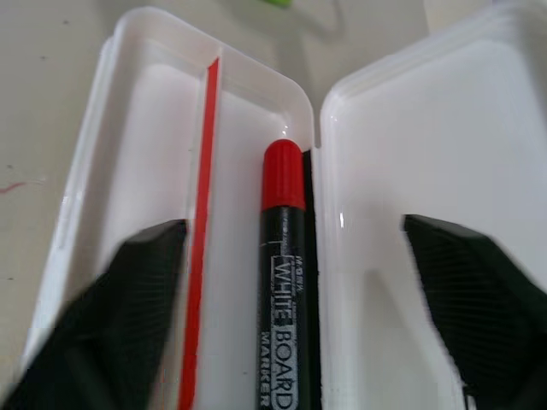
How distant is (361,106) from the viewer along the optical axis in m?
0.159

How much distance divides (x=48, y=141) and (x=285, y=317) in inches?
4.03

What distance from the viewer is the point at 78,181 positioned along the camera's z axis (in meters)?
0.112

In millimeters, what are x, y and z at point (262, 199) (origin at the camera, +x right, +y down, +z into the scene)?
(-2, -2, 142)

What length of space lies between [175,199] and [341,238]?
0.233 ft

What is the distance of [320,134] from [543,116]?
0.287 feet

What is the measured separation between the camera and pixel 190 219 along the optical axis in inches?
5.04

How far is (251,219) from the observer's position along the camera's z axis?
150 millimetres

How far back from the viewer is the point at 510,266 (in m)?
0.065

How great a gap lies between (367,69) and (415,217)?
87 millimetres

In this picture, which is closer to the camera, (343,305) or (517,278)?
(517,278)

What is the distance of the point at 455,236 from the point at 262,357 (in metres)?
0.076

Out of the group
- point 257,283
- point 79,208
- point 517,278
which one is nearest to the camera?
point 517,278

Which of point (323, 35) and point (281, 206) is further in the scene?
point (323, 35)

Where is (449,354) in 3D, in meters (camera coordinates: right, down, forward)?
(0.042, 0.035, 0.077)

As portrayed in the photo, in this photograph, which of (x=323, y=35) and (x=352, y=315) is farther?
(x=323, y=35)

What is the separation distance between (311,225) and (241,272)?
0.036 metres

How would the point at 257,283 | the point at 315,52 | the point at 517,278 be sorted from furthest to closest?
the point at 315,52, the point at 257,283, the point at 517,278

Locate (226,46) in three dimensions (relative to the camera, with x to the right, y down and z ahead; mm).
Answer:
(-19, -71, 150)

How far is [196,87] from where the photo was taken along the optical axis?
15.2 cm

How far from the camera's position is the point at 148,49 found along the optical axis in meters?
0.141

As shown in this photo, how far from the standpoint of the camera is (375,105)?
0.154 metres

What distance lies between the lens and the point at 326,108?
170mm
